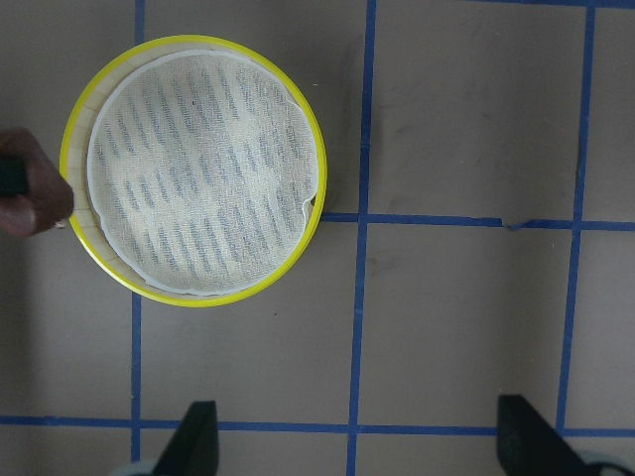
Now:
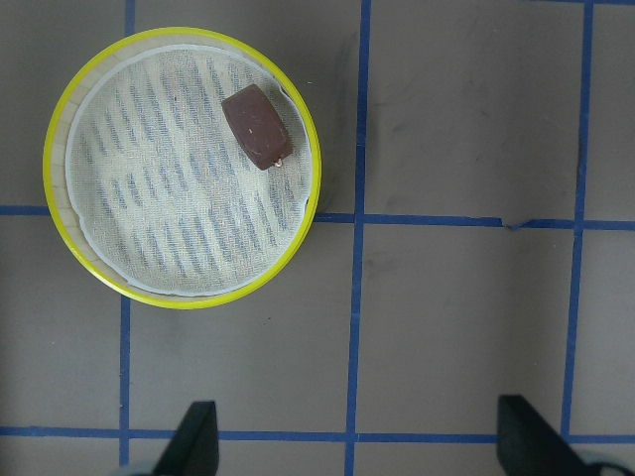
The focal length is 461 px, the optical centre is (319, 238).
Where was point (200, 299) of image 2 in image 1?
[212, 298]
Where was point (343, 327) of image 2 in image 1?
[347, 323]
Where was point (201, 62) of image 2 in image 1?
[212, 69]
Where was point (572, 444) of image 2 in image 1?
[569, 440]
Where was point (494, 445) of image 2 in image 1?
[494, 438]
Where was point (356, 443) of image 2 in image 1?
[358, 434]
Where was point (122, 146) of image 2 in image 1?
[135, 150]
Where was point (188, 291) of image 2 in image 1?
[201, 290]
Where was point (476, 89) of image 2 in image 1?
[479, 92]
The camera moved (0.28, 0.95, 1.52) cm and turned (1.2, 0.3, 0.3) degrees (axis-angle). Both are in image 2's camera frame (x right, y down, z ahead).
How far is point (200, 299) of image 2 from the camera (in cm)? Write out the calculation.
Same point in image 1: (212, 298)
Lens distortion: small
With the camera's turn undone = (212, 298) rotated by (-1.2, -0.3, -0.3) degrees = (209, 308)
Parallax in x = 209 - 200 = 9 px, too small to triangulate
Depth: about 38.0 cm
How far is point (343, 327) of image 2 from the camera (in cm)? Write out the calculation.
Same point in image 1: (347, 323)
Lens distortion: small
With the camera's turn undone = (347, 323) rotated by (-1.2, -0.3, -0.3) degrees = (345, 333)
Parallax in y = 333 - 327 = 6 px, too small to triangulate
Depth: about 49.4 cm
